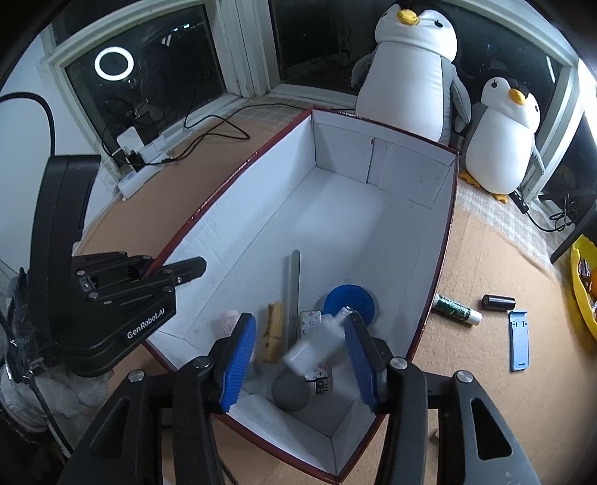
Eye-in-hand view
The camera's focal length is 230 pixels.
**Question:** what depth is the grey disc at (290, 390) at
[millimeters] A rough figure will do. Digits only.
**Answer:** 185

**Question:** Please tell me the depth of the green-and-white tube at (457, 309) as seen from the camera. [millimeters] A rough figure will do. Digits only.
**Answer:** 198

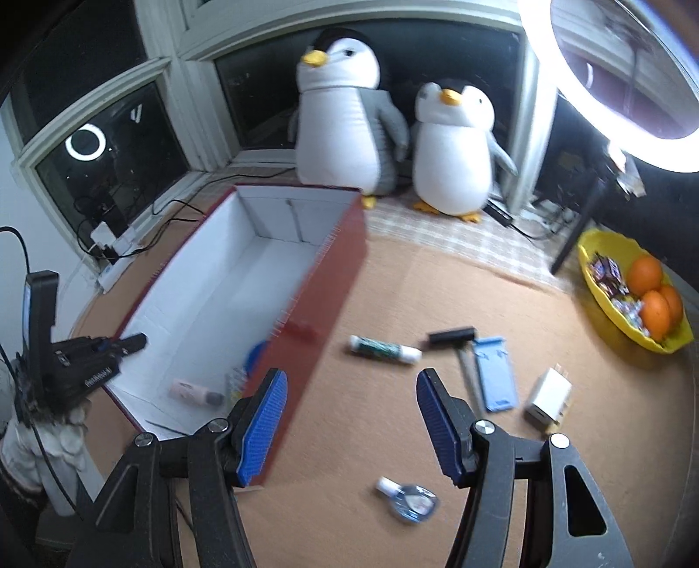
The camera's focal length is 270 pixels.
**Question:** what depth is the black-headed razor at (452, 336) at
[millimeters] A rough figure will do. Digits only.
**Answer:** 262

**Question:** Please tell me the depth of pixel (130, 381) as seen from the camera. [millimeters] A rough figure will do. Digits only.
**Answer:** 225

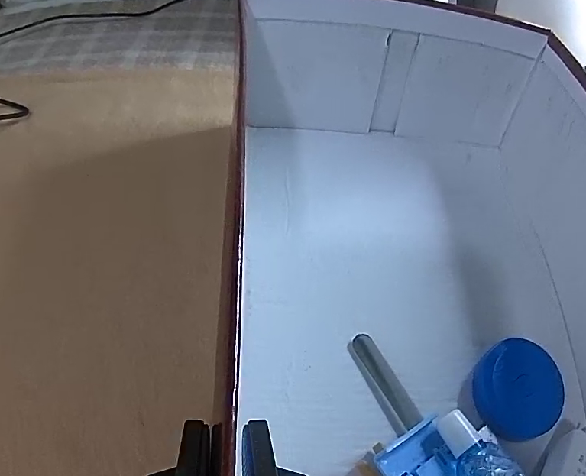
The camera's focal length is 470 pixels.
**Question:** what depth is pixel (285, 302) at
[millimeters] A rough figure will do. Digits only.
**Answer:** 222

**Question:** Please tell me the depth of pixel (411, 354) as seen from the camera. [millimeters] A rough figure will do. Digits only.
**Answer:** 213

